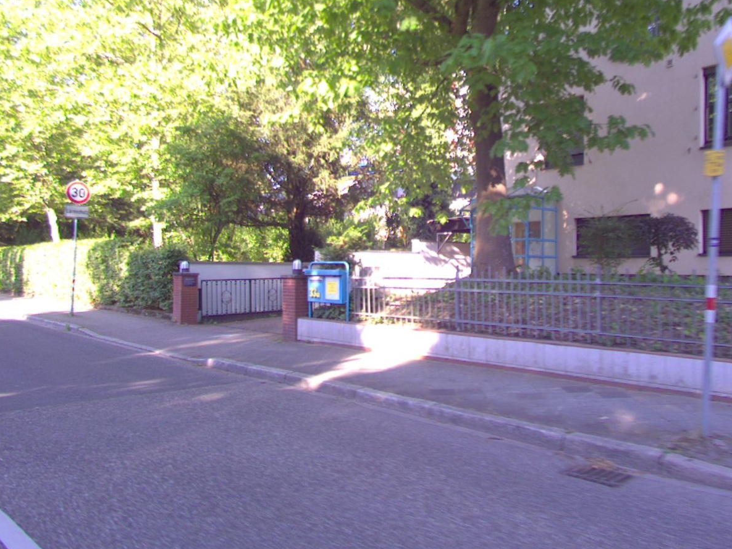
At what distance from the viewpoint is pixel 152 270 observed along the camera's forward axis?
627 inches

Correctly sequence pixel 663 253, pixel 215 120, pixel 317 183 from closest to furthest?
pixel 663 253 < pixel 215 120 < pixel 317 183

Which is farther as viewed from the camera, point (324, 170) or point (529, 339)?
point (324, 170)

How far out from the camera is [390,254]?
19.8 metres

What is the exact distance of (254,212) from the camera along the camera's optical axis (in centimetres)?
1909

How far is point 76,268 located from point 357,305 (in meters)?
13.1

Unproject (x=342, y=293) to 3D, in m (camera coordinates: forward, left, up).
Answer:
(10.61, 0.38, -0.32)

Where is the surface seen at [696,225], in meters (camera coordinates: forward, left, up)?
(11.57, -6.50, 0.92)

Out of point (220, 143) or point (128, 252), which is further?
point (128, 252)

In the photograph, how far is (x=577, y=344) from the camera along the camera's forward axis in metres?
7.20

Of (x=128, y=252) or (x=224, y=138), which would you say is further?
(x=128, y=252)

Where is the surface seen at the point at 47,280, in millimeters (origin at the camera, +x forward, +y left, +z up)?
(22548, 10957, -184)

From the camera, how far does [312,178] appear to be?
18324mm

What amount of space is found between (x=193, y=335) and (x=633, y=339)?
29.5 ft

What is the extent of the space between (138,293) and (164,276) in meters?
1.70

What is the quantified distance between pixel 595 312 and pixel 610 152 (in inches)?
332

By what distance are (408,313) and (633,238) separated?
17.5ft

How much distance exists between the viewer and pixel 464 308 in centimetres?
936

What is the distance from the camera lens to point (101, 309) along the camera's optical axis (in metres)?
18.9

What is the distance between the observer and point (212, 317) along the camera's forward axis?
15.6 metres

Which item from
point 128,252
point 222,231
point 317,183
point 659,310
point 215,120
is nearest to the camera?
point 659,310

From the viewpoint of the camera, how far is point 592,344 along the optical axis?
278 inches

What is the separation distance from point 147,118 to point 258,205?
3.54 m
